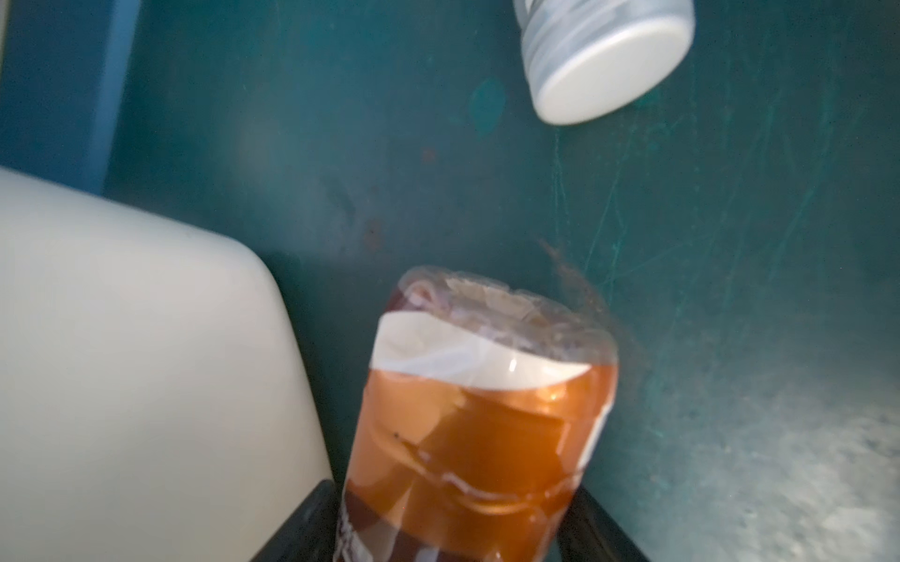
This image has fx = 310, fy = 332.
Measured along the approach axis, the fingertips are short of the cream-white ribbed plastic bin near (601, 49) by 3 cm.
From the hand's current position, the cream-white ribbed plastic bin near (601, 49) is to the right.
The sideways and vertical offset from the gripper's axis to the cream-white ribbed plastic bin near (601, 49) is 4 cm right and 11 cm up.
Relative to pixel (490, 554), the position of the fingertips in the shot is higher.
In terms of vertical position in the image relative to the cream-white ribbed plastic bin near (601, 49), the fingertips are further down.
